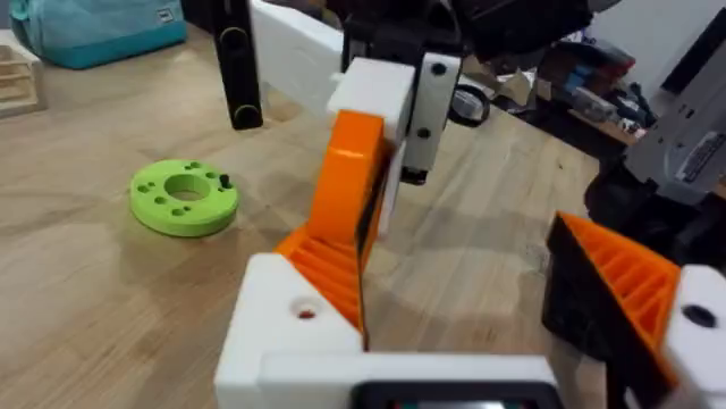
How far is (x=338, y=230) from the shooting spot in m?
0.146

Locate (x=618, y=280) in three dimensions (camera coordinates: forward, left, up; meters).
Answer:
(0.131, -0.082, -0.023)

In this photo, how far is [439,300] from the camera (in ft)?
1.281

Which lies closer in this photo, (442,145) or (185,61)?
(185,61)

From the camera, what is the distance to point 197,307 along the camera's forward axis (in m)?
0.301

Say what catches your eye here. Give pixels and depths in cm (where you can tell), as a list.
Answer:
- flat green ring (184, 197)
- holder (148, 202): 33.5 cm

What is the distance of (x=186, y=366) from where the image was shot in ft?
0.873

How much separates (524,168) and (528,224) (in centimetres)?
17.6

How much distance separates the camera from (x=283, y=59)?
28.2 centimetres

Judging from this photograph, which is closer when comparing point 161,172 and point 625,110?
point 161,172

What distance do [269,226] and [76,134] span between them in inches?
8.19

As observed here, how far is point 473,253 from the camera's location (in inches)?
18.37

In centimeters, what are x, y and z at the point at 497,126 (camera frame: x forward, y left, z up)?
(82.0, -27.3, 16.2)

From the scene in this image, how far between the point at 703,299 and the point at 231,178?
1.274 ft

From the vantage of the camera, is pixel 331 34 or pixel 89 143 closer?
pixel 331 34

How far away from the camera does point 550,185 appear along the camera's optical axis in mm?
685

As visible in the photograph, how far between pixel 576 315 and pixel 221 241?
346mm

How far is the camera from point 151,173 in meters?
0.363
